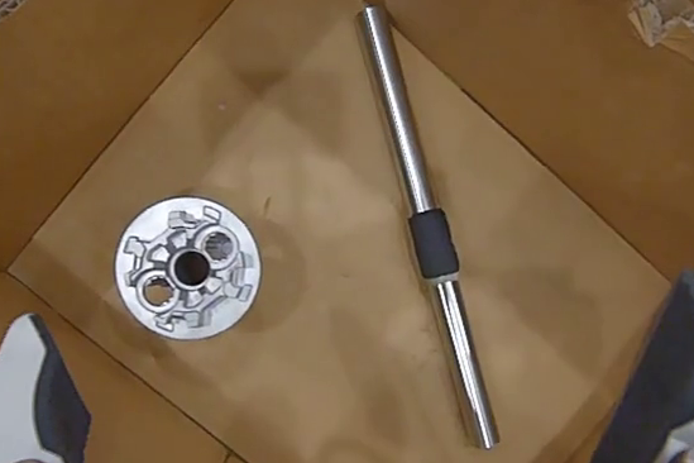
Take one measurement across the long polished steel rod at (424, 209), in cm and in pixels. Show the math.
Real size ≈ 22.8 cm
Opposite edges: (373, 5), (484, 449)
Size in pixels = √((484 − 373)² + (449 − 5)²) = 458 px
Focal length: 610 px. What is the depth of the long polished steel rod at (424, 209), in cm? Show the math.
Depth = focal length × real size ÷ size in pixels = 610 × 22.8 ÷ 458 = 30.4 cm
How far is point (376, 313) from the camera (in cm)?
31.4
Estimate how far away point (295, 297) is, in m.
0.308
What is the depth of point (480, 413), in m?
0.310
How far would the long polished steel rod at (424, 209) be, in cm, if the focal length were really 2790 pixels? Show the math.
Depth = focal length × real size ÷ size in pixels = 2790 × 22.8 ÷ 458 = 138.9 cm
